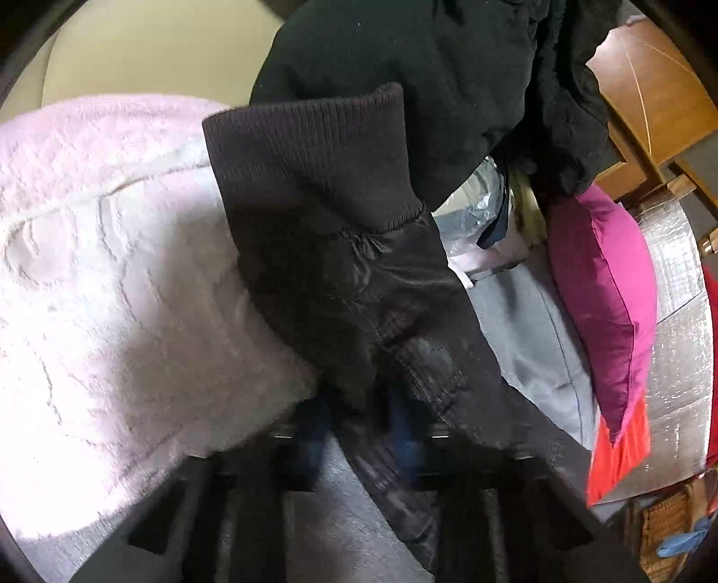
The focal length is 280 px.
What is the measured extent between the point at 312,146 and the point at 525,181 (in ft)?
0.963

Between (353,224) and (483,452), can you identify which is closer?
(483,452)

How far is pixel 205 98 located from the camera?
11.1 centimetres

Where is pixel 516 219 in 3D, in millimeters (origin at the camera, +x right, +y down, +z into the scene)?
(198, -111, 289)

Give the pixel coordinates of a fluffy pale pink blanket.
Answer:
(112, 287)

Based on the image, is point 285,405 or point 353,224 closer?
point 285,405

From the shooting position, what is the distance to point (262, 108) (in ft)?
0.227

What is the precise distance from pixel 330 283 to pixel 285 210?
39 millimetres

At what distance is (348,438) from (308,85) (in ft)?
0.509

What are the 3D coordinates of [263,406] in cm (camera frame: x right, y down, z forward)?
(-3.8, 3.9, 10.0)

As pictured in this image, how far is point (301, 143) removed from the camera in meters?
0.082

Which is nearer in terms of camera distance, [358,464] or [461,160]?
[358,464]

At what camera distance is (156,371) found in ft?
0.255

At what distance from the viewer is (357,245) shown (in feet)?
0.437

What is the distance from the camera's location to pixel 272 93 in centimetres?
9.5

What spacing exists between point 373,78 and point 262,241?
0.089 metres

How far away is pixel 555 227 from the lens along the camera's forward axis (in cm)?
23.8

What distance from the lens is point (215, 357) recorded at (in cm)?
9.6
